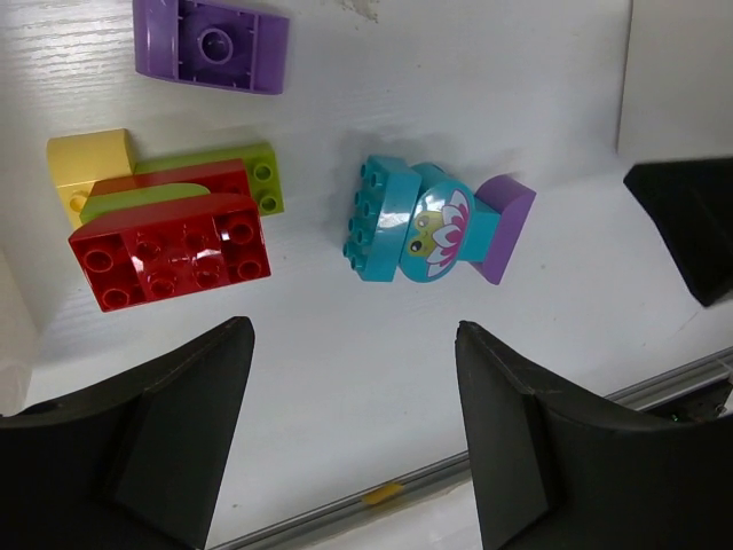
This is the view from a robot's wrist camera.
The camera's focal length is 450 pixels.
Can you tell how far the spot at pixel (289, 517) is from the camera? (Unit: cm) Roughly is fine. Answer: 40
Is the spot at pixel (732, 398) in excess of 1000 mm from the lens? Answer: No.
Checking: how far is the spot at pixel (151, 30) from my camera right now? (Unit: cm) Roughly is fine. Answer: 17
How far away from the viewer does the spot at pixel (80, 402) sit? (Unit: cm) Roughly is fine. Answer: 8
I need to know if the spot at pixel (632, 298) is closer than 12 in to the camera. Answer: No.
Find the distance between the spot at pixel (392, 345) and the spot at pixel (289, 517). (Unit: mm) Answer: 197
